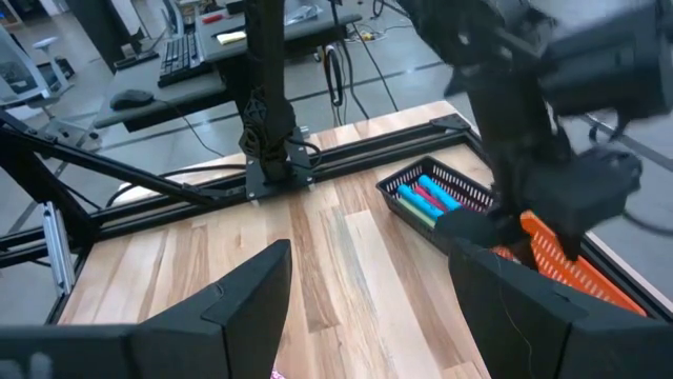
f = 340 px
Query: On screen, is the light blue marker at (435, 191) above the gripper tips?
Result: Yes.
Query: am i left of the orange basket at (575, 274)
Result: Yes.
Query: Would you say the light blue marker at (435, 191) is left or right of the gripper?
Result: Right.
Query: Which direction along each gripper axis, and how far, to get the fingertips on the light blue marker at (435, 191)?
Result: Right by 14.0 centimetres / down by 12.9 centimetres / forward by 39.7 centimetres.
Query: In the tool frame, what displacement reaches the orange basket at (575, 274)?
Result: Right by 25.7 centimetres / down by 16.5 centimetres / forward by 22.7 centimetres.
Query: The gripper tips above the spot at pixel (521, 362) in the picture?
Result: Yes.
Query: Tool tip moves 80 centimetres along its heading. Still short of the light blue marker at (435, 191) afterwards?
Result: No.
